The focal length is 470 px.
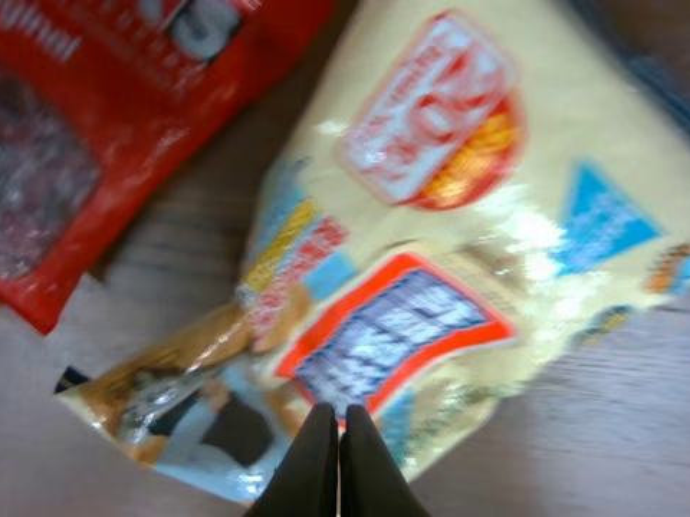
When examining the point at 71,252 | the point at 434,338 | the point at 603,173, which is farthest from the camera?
the point at 71,252

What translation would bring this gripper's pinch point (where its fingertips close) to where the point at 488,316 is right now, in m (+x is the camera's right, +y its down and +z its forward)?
(0.041, -0.018, 0.035)

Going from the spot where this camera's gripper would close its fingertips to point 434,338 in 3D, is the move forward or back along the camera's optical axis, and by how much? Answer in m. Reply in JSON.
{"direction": "forward", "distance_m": 0.039}

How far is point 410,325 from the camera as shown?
0.133 meters

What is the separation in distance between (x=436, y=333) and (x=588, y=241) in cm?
4.7

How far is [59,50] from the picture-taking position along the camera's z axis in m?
0.125

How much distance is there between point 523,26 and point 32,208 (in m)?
0.154

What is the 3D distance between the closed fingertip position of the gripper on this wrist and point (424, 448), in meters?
0.072

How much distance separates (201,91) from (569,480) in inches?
8.57

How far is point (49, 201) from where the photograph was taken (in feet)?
0.491

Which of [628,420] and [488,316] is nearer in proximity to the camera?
[488,316]

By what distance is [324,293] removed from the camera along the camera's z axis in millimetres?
134

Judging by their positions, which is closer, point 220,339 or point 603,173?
point 603,173

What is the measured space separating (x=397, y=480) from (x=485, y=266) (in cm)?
7.4

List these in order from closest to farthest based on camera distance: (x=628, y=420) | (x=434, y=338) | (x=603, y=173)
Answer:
(x=603, y=173)
(x=434, y=338)
(x=628, y=420)

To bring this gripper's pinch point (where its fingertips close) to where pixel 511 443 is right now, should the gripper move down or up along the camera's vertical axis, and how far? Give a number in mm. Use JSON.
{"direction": "down", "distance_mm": 46}

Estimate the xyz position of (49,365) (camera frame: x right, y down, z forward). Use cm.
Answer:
(-14.2, 5.2, 22.1)

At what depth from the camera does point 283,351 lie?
0.143m

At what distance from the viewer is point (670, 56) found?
136 mm

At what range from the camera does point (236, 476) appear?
14.7 cm

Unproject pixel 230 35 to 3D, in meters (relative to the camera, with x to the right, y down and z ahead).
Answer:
(-0.034, -0.066, 0.137)

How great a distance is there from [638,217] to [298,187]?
8.6cm

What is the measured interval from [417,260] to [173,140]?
8.6cm

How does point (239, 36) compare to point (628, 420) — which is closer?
point (239, 36)

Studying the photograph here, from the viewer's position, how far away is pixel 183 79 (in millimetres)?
137

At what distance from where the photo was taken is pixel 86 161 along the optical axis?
14.3cm

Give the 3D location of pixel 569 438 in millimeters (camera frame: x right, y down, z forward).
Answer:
(95, 76, 198)
